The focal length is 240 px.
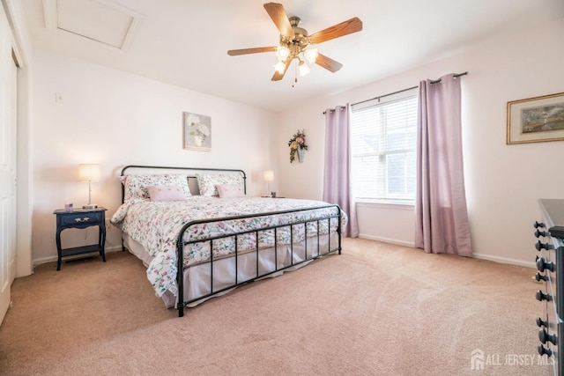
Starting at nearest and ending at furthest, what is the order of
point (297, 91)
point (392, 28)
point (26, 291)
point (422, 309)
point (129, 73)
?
point (422, 309), point (26, 291), point (392, 28), point (129, 73), point (297, 91)

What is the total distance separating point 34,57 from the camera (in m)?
2.85

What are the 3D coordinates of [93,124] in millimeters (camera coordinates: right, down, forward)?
(-2546, -859, 3223)

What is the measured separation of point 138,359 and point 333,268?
189 cm

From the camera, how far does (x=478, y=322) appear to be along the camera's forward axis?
1.62m

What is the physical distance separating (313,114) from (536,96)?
3.08m

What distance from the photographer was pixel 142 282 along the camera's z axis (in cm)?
233

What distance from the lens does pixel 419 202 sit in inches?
129

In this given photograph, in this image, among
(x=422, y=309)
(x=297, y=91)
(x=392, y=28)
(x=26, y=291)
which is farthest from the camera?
(x=297, y=91)

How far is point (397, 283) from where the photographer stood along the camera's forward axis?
7.32 ft

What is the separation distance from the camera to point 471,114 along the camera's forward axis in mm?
2949

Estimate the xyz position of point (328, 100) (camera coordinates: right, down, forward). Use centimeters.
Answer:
(87, -164, 449)

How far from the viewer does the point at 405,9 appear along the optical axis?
2.22 meters

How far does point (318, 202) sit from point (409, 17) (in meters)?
2.14

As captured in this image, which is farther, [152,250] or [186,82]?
[186,82]

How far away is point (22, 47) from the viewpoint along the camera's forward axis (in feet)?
7.30

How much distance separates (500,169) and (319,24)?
262 centimetres

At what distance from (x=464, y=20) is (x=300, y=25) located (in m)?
1.65

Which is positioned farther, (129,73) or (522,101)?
(129,73)

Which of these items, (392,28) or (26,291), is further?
(392,28)

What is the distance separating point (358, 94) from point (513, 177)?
2.39 meters

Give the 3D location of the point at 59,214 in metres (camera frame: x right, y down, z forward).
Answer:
(-2.46, 0.29, 2.63)

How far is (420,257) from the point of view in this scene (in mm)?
2975
